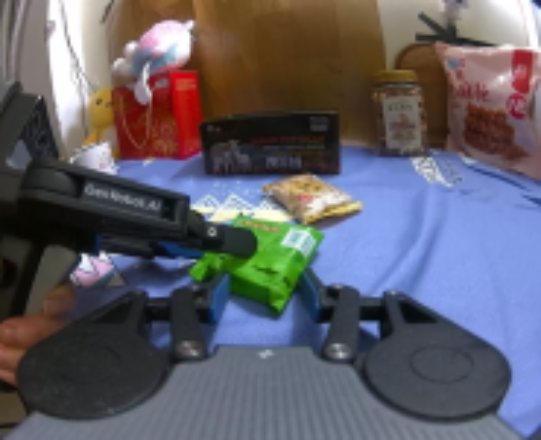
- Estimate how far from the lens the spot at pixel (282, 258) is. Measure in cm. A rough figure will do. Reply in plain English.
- From the viewpoint of this photo, the spot at pixel (282, 258) is 14cm away.
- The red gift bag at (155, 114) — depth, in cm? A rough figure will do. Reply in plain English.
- From where the picture was taken, the red gift bag at (155, 114) is about 47cm away.
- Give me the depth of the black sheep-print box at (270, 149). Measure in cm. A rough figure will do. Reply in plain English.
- Measured from the camera, the black sheep-print box at (270, 149) is 33cm away.
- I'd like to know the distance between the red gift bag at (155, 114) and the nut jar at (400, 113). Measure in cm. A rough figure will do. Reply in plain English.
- The nut jar at (400, 113) lies at a distance from the red gift bag at (155, 114) of about 47cm.
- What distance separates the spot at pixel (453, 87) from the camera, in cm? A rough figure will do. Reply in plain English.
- The camera depth at the spot at pixel (453, 87) is 31cm.
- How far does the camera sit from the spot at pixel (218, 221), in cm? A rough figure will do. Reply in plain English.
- From the lens, the spot at pixel (218, 221) is about 25cm away.
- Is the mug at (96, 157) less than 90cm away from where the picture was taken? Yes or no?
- yes
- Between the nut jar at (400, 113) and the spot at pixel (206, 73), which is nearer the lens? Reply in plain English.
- Out of the spot at pixel (206, 73) and the nut jar at (400, 113), closest to the camera is the nut jar at (400, 113).
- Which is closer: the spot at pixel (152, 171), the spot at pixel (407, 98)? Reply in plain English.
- Weighing the spot at pixel (152, 171) against the spot at pixel (407, 98) for camera distance, the nearer is the spot at pixel (407, 98).
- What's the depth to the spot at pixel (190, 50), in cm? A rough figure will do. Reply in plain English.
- The camera sees the spot at pixel (190, 50) at a depth of 49cm.
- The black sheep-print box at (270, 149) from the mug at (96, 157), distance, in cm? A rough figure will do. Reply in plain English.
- The straight-line distance between the black sheep-print box at (270, 149) and the mug at (96, 157) is 36cm.
